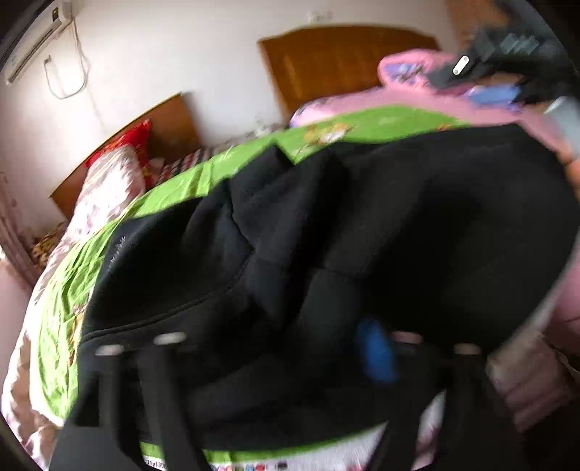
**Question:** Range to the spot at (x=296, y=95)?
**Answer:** 50.1 inches

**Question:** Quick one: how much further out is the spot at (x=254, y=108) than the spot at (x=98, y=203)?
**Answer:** 18.2 inches

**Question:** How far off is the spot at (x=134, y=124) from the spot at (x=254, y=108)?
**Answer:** 35.0 inches

